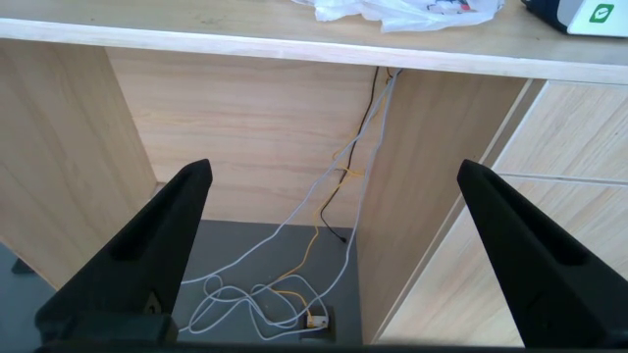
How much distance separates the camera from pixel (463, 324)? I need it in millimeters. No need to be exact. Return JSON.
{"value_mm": 760}

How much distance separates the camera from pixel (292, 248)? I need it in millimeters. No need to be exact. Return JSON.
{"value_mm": 1241}

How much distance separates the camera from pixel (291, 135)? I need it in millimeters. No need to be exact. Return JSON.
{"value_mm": 1000}

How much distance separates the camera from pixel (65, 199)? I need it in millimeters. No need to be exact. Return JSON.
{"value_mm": 739}

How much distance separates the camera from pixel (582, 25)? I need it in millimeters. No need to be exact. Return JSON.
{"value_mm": 338}

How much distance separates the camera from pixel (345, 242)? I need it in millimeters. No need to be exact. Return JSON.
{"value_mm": 1263}

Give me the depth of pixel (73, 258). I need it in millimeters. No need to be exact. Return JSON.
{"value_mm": 780}

